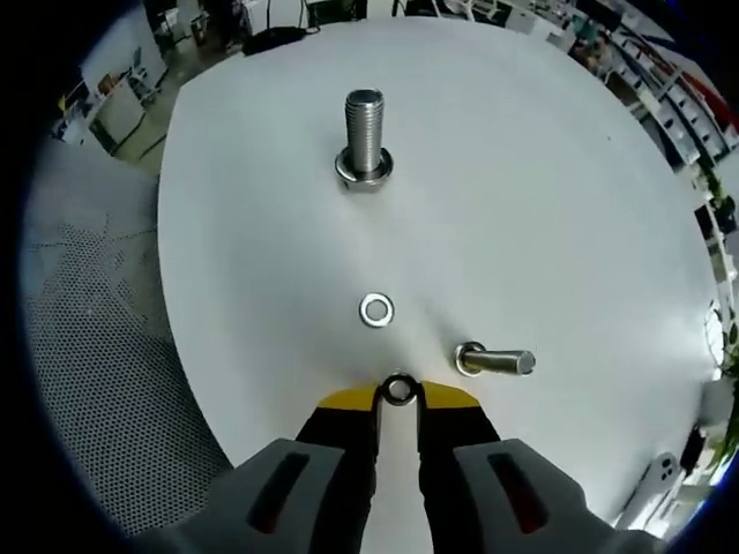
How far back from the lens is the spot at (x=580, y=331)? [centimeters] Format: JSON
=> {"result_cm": 14}
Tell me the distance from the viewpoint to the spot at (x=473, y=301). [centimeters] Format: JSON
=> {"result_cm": 14}
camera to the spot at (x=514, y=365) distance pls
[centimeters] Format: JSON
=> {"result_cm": 7}
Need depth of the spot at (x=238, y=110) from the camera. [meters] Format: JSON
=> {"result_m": 0.18}
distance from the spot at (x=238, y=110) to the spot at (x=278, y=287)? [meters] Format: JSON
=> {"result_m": 0.21}
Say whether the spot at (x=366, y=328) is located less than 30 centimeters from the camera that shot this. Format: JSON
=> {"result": true}
